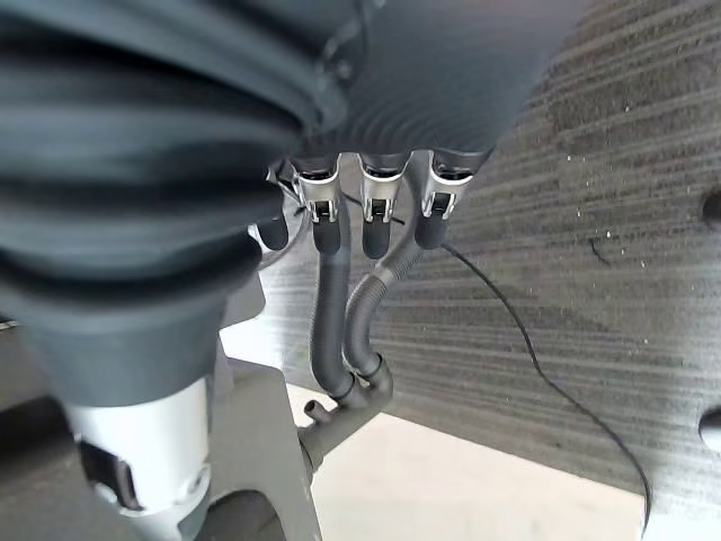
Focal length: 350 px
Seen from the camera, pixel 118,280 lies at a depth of 2.0 inches.
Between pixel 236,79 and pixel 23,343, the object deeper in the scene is pixel 23,343.
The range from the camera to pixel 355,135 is 3.2 inches.
